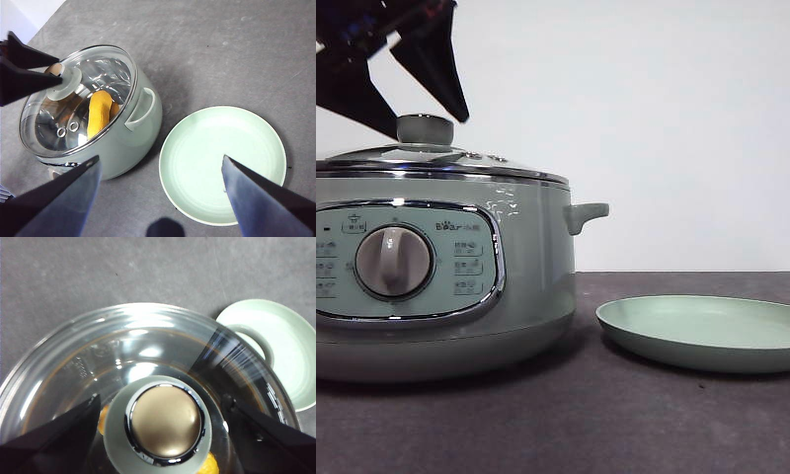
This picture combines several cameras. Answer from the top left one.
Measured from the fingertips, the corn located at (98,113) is 322 millimetres away.
